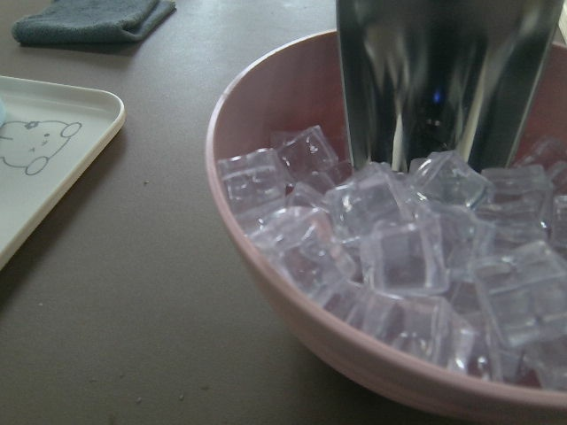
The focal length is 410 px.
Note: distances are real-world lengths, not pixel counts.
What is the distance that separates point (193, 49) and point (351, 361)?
0.359 metres

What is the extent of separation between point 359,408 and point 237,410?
0.053m

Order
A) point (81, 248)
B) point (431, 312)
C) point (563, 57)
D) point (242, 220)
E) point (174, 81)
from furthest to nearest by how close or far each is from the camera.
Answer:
1. point (174, 81)
2. point (81, 248)
3. point (563, 57)
4. point (242, 220)
5. point (431, 312)

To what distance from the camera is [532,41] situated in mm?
170

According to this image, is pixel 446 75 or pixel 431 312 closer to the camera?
pixel 431 312

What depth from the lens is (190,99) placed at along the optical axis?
33.9 cm

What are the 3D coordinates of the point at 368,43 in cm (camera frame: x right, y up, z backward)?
(3.8, 7.6, -18.3)

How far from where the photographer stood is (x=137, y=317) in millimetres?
212

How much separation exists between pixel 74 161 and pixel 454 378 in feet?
0.906

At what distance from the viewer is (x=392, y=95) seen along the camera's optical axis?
192mm

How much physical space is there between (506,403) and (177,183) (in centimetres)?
22.9

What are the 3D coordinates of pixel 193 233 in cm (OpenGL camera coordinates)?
(-5.4, -1.1, -24.7)

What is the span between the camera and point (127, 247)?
0.240 m

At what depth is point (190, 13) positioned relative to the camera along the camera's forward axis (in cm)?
44.6

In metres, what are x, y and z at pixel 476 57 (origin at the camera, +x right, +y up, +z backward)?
(0.082, 0.067, -0.174)

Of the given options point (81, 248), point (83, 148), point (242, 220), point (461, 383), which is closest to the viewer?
point (461, 383)

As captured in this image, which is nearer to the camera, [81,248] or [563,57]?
[563,57]

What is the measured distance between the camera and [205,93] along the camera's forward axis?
0.345 meters

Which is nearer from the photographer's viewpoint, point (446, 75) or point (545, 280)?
point (545, 280)

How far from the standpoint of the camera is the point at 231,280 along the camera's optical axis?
0.225 m

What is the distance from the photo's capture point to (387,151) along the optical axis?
0.685 feet

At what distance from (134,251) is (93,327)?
0.158 feet

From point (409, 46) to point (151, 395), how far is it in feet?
0.629
